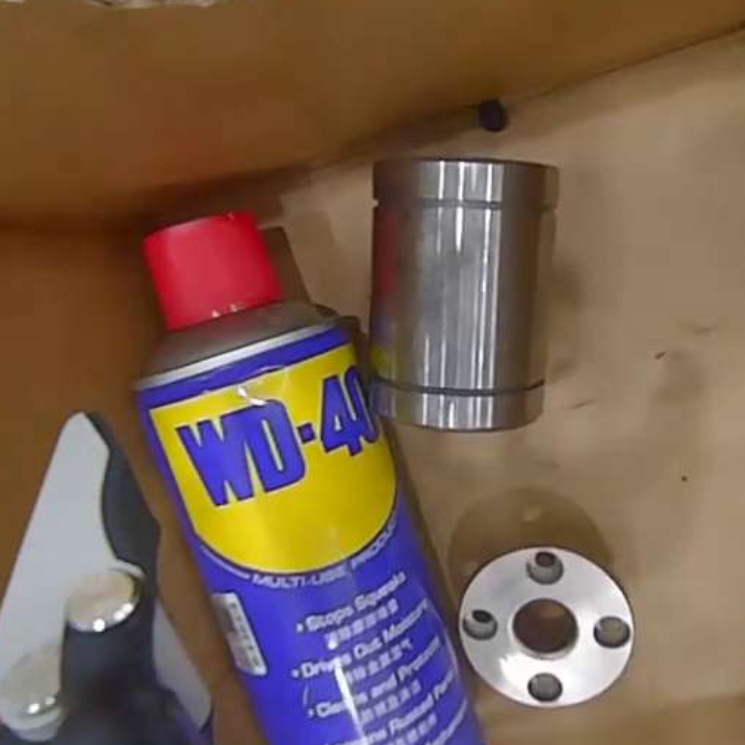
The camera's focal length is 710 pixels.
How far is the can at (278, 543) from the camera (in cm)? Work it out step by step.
True span ≈ 6.0 cm
Edge pixels: (197, 570), (407, 502)
Span in pixels = √((407 - 197)² + (570 - 502)²) = 221 px
Depth = focal length · true span / span in pixels = 710 · 6.0 / 221 = 19.3 cm
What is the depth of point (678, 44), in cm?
19.5
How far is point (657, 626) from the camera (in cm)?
24.3
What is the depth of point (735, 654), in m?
0.241
